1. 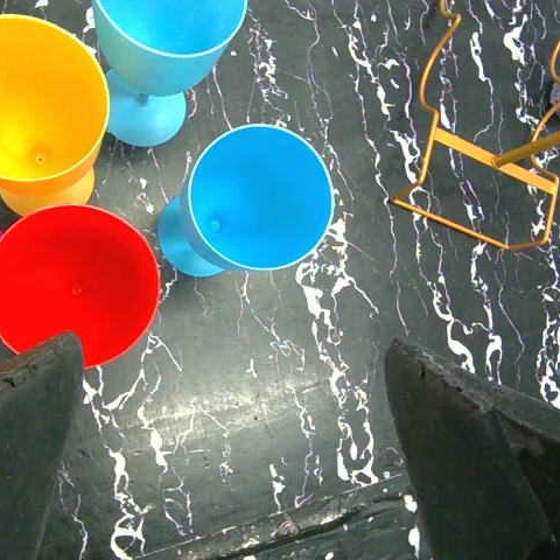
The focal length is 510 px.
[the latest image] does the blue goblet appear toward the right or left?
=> Left
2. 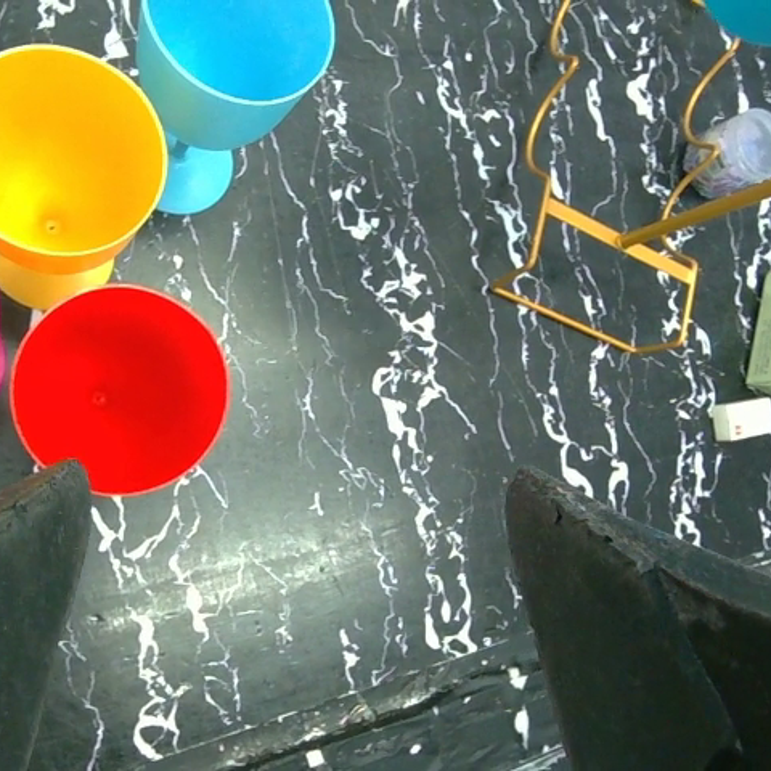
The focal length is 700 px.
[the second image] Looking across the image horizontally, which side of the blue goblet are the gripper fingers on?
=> Right
